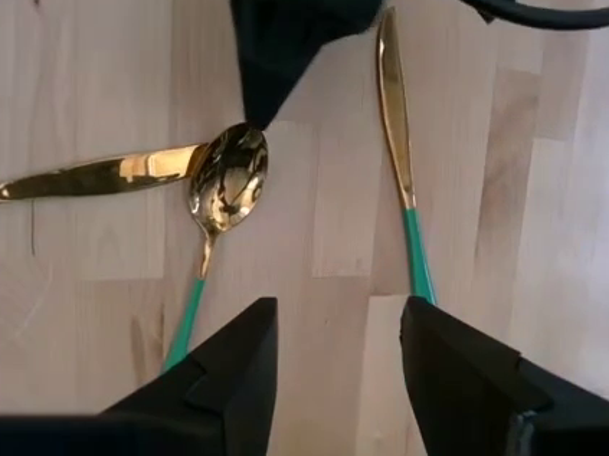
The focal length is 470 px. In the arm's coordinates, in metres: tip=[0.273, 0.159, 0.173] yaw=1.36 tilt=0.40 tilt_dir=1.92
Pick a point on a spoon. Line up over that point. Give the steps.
Spoon: pixel (225, 181)
Spot straight below the gripper: (216, 227)
Offset right in the image: about 0.006 m
Offset up in the image: about 0.028 m
Image right, in the arm's axes = (cos(yaw), sin(yaw)) = (cos(1.36), sin(1.36)) = (0.209, 0.978)
Image up, in the arm's axes = (-sin(yaw), cos(yaw)) = (-0.978, 0.209)
Move = offset right * image right + offset up * image up = 0.006 * (0.209, 0.978) + 0.028 * (-0.978, 0.209) = (-0.026, 0.012) m
New position = tip + move = (0.273, 0.159) + (-0.026, 0.012) = (0.247, 0.171) m
Length of the move = sqrt((-0.026)^2 + 0.012^2) = 0.029 m
Lined up to begin with (within 0.02 m)? 0.029 >= 0.02, so no
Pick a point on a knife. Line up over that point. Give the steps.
Knife: pixel (87, 176)
Spot straight below the gripper: (216, 227)
Offset right in the image: about -0.069 m
Offset up in the image: about 0.031 m
Image right, in the arm's axes = (cos(yaw), sin(yaw)) = (cos(1.36), sin(1.36)) = (0.209, 0.978)
Image up, in the arm's axes = (-sin(yaw), cos(yaw)) = (-0.978, 0.209)
Move = offset right * image right + offset up * image up = -0.069 * (0.209, 0.978) + 0.031 * (-0.978, 0.209) = (-0.045, -0.061) m
New position = tip + move = (0.273, 0.159) + (-0.045, -0.061) = (0.228, 0.098) m
Length of the move = sqrt((-0.045)^2 + (-0.061)^2) = 0.076 m
Lined up to begin with (within 0.02 m)? 0.076 >= 0.02, so no
